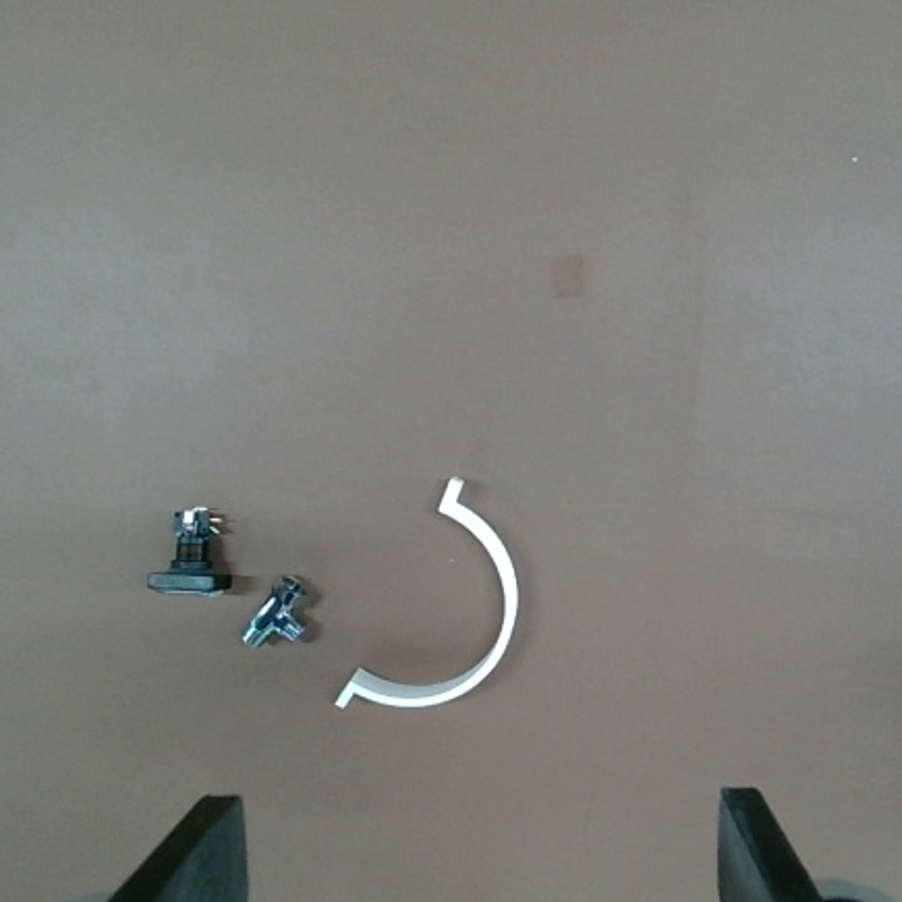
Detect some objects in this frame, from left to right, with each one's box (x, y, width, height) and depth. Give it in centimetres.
- black metal connector: [147, 506, 85, 91], 58.9 cm
- silver metal fitting: [243, 576, 64, 71], 59.8 cm
- white curved plastic part: [336, 477, 182, 232], 60.7 cm

